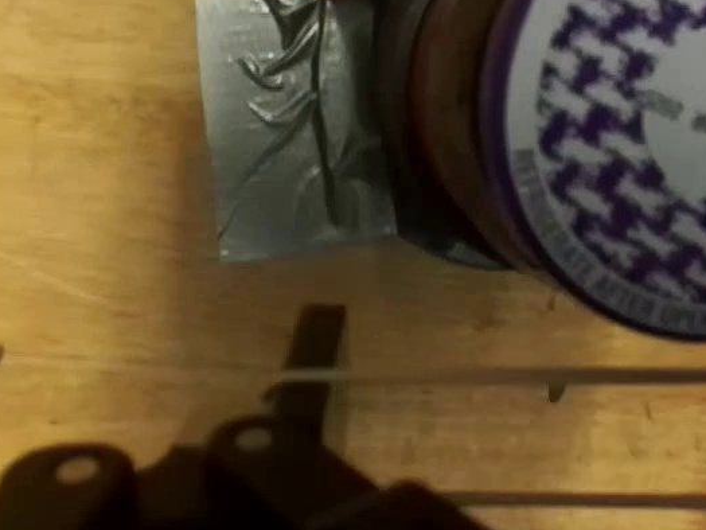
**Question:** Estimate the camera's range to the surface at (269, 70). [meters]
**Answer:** 0.255 meters

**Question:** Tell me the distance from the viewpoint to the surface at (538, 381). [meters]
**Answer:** 0.275 meters

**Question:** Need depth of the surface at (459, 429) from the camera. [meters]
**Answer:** 0.281 meters

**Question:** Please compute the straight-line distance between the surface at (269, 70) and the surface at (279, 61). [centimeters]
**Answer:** 0.3 centimeters

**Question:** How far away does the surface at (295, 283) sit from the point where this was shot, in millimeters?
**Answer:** 269 millimeters

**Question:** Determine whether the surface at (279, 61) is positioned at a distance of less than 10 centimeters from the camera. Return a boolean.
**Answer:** false

